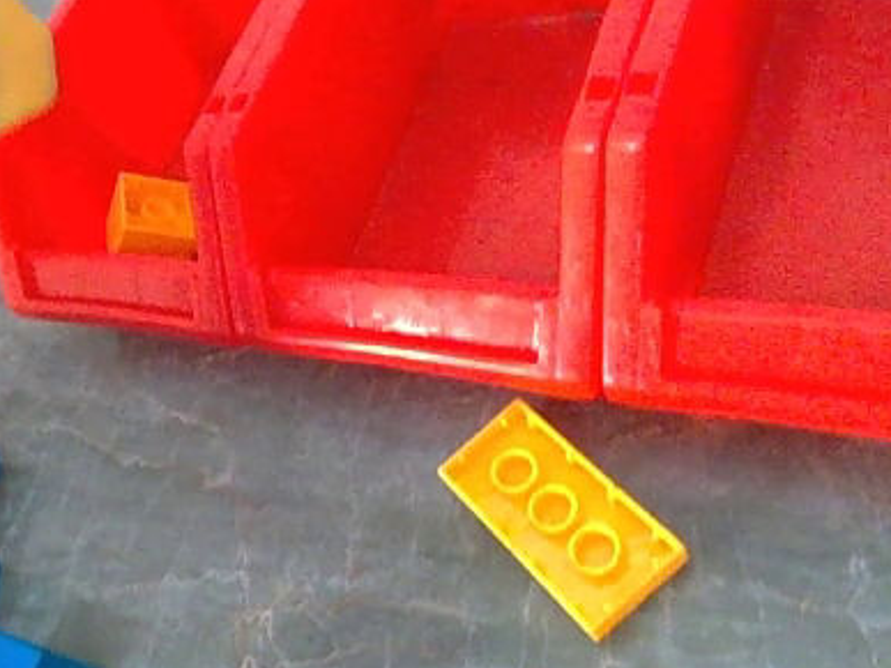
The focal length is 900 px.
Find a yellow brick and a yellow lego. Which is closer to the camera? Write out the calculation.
Yellow brick: pixel (153, 217), depth ≈ 35.9 cm
Yellow lego: pixel (576, 533), depth ≈ 23.5 cm
Depths: 23.5 < 35.9
Closer: yellow lego
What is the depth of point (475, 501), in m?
0.251
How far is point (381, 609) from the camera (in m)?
0.263
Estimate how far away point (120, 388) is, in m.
0.357
